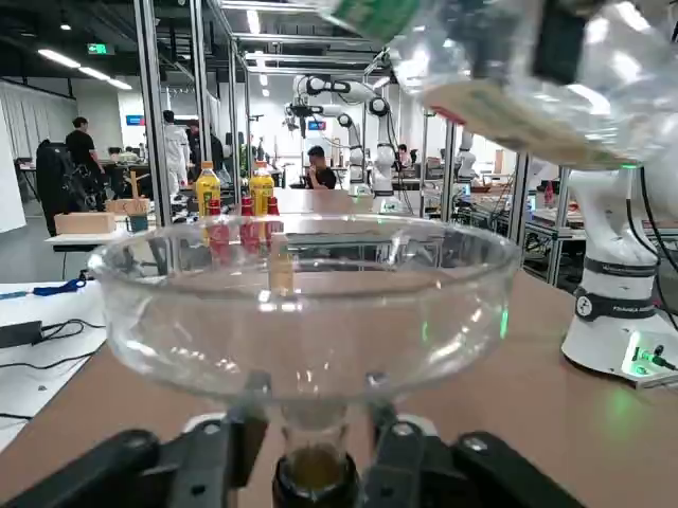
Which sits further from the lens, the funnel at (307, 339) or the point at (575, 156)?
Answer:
the point at (575, 156)
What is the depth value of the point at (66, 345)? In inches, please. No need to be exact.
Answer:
34 inches
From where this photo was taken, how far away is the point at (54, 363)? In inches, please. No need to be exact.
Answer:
31 inches
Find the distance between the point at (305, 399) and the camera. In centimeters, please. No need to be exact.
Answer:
9 centimeters
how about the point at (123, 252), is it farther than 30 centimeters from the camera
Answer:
no
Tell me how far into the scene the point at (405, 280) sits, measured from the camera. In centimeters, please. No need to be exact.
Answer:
19 centimeters
